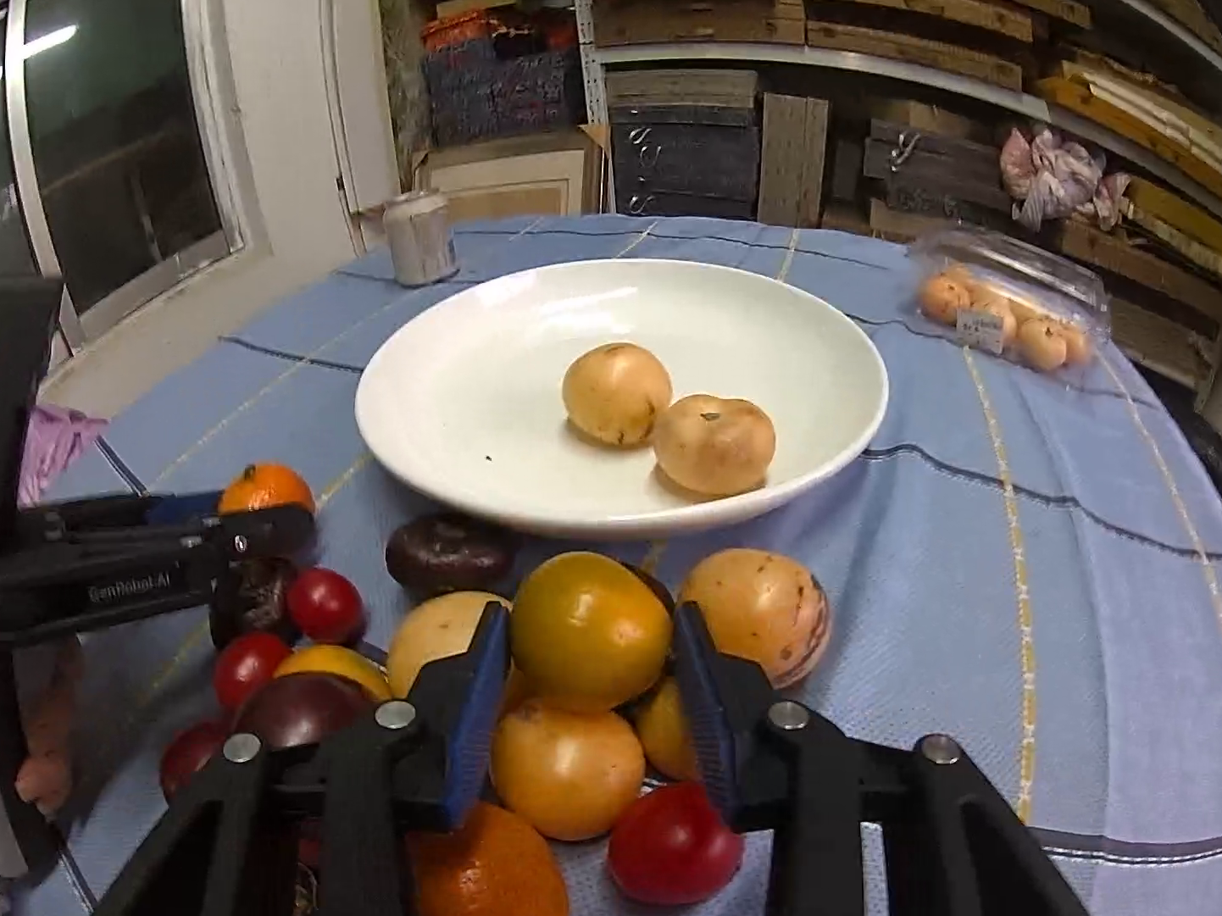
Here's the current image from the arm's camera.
Which is closer to the camera if you compare the white plate at (462, 404) and the yellow-green fruit at (588, 630)? Reply in plain English. Answer: I'd say the yellow-green fruit.
Which is closer to the camera if you compare the speckled yellow fruit at (759, 613) and the orange at (486, 896)? Reply in plain English. Answer: I'd say the orange.
I need the width of the yellow-green fruit at (588, 630). Reply in plain English. Answer: The yellow-green fruit at (588, 630): about 3.7 cm.
Find the distance between the white can at (419, 235) and the camera. Reply in plain English. Answer: It's 43.1 cm away.
